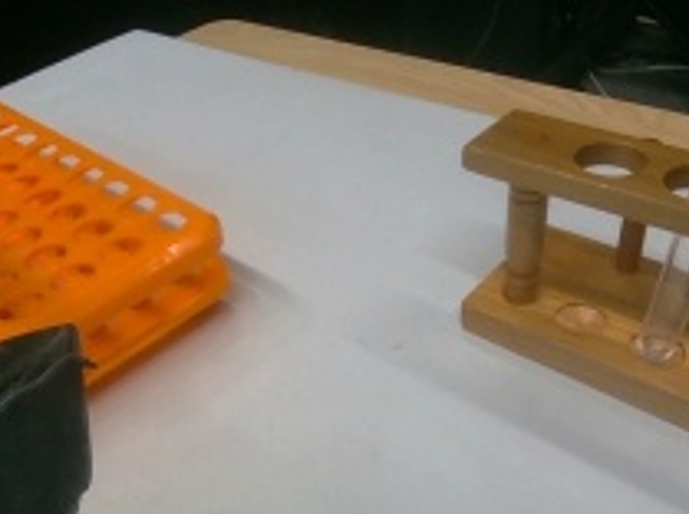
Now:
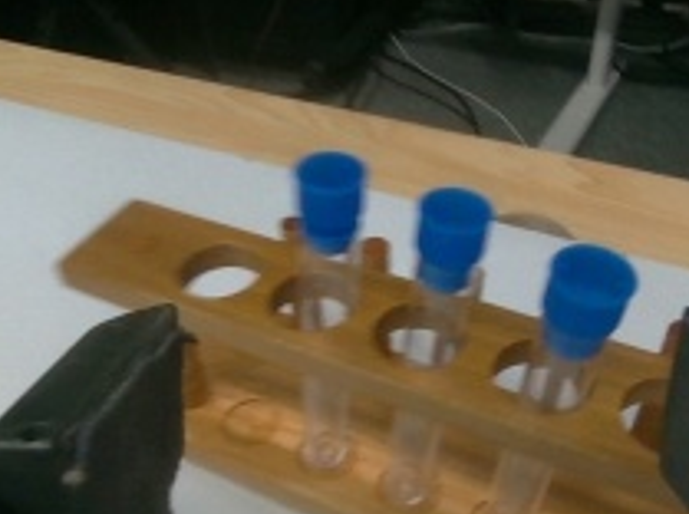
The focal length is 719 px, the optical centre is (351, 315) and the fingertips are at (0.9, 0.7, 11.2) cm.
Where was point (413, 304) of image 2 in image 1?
out of view
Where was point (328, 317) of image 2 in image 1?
out of view
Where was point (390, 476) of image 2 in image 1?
out of view
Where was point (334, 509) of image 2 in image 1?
[666, 391]
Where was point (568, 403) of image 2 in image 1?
out of view
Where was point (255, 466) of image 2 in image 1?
[588, 351]
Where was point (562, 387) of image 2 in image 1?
out of view
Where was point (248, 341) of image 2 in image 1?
[654, 208]
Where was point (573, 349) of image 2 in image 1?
out of view
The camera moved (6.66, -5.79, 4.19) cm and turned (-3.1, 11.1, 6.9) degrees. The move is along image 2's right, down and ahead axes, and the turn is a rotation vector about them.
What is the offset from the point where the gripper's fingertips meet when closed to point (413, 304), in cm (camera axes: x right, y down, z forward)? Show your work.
In image 1: out of view, so can't triangulate
Estimated depth: about 16.9 cm
Right of the camera = (x - centre x) * depth / focal length = (413 - 351) * 16.9 / 719 = 1.5 cm
Down from the camera = (y - centre y) * depth / focal length = (304 - 315) * 16.9 / 719 = -0.3 cm
From the fingertips = (right, down, depth) - fingertips = (1.5, -0.3, 16.9) - (0.9, 0.7, 11.2) = (0.6, -1.0, 5.7) cm
Between the fingers? no
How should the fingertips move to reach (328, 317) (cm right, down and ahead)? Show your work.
In image 1: out of view, so can't triangulate
Estimated depth: about 17.9 cm
Right of the camera = (x - centre x) * depth / focal length = (328 - 351) * 17.9 / 719 = -0.6 cm
Down from the camera = (y - centre y) * depth / focal length = (317 - 315) * 17.9 / 719 = 0.0 cm
From the fingertips = (right, down, depth) - fingertips = (-0.6, 0.0, 17.9) - (0.9, 0.7, 11.2) = (-1.5, -0.7, 6.7) cm
Between the fingers? no
